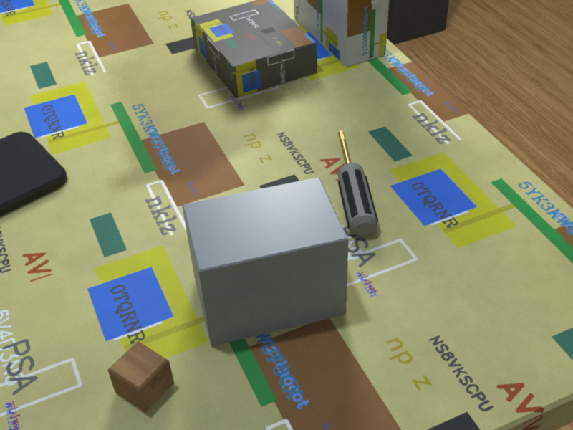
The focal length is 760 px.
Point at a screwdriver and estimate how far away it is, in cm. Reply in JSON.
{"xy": [356, 195], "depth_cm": 46.2}
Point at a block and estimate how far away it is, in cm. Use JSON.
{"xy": [267, 259], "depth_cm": 37.1}
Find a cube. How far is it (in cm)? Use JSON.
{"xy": [141, 376], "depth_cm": 36.7}
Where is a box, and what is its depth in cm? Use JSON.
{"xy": [253, 46], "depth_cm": 57.2}
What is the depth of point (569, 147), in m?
1.773
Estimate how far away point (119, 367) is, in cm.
37.2
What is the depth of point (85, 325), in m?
0.419
